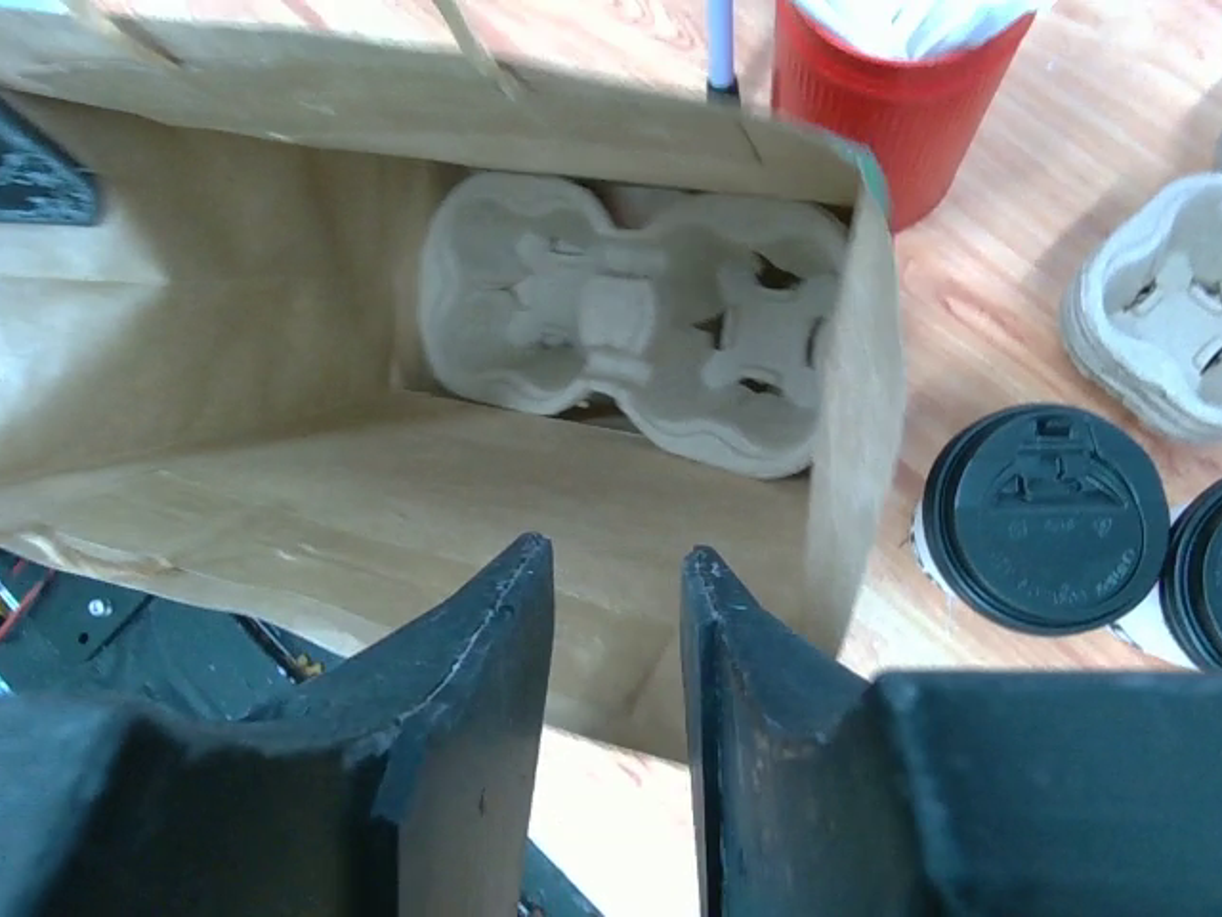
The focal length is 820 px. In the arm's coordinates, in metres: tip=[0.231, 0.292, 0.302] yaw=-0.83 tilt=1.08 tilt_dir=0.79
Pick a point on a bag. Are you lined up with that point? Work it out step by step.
Bag: at (174, 425)
Going straight down, the gripper lands at: (690, 595)
Offset right in the picture ≈ -0.143 m
Offset up in the picture ≈ 0.045 m
Picture right, in the arm's axes = (cos(yaw), sin(yaw)) = (cos(-0.83), sin(-0.83)) = (0.675, -0.738)
Picture up, in the arm's axes = (-sin(yaw), cos(yaw)) = (0.738, 0.675)
Move = offset right · picture right + offset up · picture up = -0.143 · (0.675, -0.738) + 0.045 · (0.738, 0.675) = (-0.063, 0.136) m
New position = tip + move = (0.231, 0.292) + (-0.063, 0.136) = (0.168, 0.428) m
Length of the move = √((-0.063)² + 0.136²) = 0.150 m
Lined up (within 0.02 m)? 0.150 ≥ 0.02, so no
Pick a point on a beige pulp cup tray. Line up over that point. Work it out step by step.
Beige pulp cup tray: at (1219, 300)
Going straight down, the gripper lands at: (690, 595)
Offset right in the picture ≈ 0.259 m
Offset up in the picture ≈ 0.137 m
Picture right, in the arm's axes = (cos(yaw), sin(yaw)) = (cos(-0.83), sin(-0.83)) = (0.675, -0.738)
Picture up, in the arm's axes = (-sin(yaw), cos(yaw)) = (0.738, 0.675)
Move = offset right · picture right + offset up · picture up = 0.259 · (0.675, -0.738) + 0.137 · (0.738, 0.675) = (0.276, -0.099) m
New position = tip + move = (0.231, 0.292) + (0.276, -0.099) = (0.507, 0.193) m
Length of the move = √(0.276² + (-0.099)²) = 0.293 m
Lined up to begin with (within 0.02 m)? 0.293 ≥ 0.02, so no
